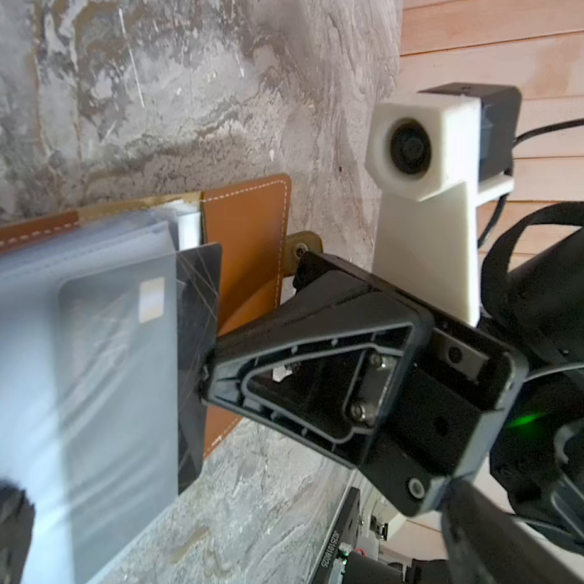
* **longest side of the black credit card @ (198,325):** 8.3 cm
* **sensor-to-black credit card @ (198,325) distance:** 13.8 cm
